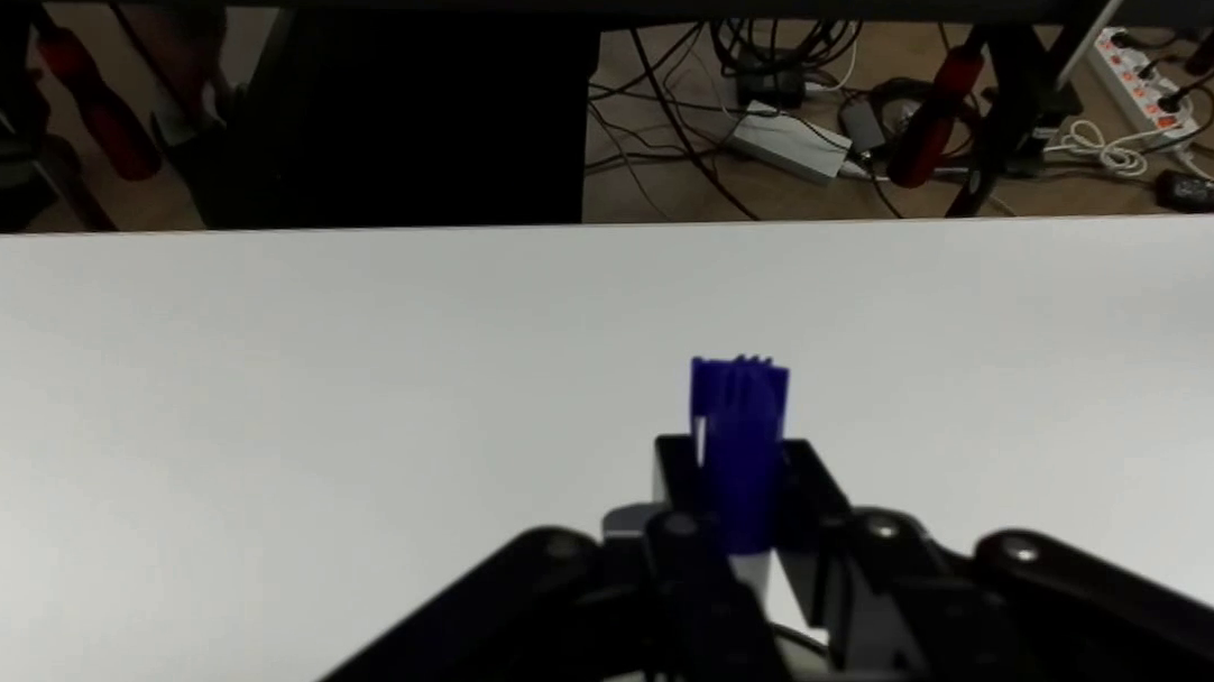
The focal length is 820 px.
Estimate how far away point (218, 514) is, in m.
0.31
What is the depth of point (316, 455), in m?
0.32
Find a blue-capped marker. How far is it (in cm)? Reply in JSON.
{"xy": [737, 387], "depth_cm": 16.0}
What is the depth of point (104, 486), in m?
0.31
